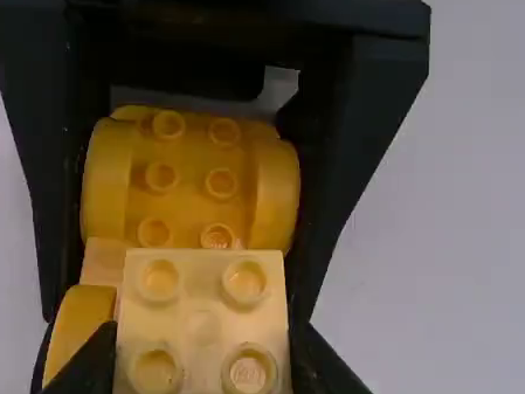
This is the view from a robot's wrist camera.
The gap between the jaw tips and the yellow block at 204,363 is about 1.2 cm.
